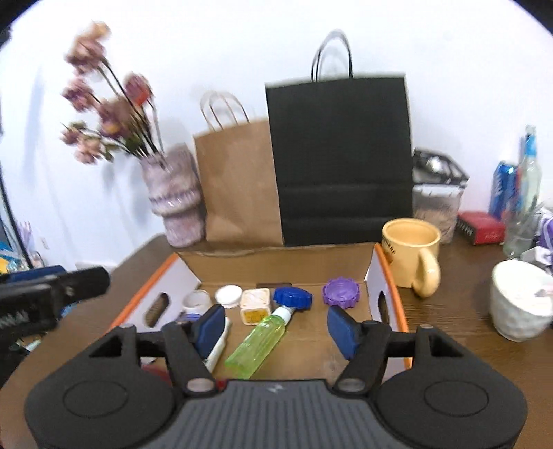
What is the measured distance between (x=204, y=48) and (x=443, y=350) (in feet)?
2.21

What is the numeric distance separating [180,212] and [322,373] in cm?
47.9

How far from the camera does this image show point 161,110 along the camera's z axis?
0.55 m

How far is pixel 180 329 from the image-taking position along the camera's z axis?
0.291ft

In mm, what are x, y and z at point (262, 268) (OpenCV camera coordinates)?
(-24, 31, 403)

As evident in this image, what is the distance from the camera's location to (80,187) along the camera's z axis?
0.78m

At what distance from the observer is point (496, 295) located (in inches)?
8.84

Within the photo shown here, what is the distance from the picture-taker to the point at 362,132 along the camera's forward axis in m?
0.38

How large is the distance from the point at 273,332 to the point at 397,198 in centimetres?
31.4

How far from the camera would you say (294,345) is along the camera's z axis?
30.1 centimetres

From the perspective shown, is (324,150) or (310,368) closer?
(310,368)

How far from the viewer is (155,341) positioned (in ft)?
0.27

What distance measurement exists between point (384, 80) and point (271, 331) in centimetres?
41.5

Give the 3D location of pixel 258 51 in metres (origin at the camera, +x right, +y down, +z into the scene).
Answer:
(-0.042, -0.428, 0.435)

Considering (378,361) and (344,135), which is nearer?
(378,361)

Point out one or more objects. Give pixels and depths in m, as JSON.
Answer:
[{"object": "blue lid", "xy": [293, 296], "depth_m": 0.337}]

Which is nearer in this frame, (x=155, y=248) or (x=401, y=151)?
(x=401, y=151)

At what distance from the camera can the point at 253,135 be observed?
1.591 ft
